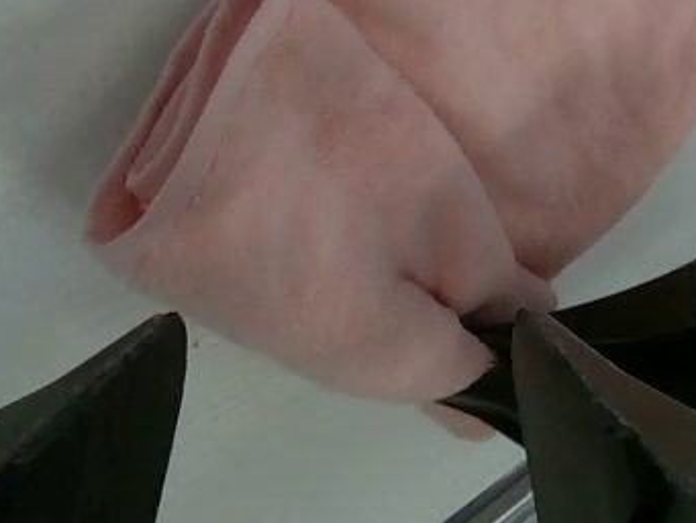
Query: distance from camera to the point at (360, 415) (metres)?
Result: Around 0.327 metres.
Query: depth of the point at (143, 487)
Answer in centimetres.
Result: Its depth is about 12.6 centimetres.
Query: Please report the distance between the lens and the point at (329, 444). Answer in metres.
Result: I'd say 0.323 metres.
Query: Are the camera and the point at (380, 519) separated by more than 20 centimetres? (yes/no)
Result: yes
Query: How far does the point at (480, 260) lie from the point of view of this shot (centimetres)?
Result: The point at (480, 260) sits about 26.7 centimetres away.
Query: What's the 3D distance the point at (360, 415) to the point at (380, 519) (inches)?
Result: About 2.5 inches, straight-line.
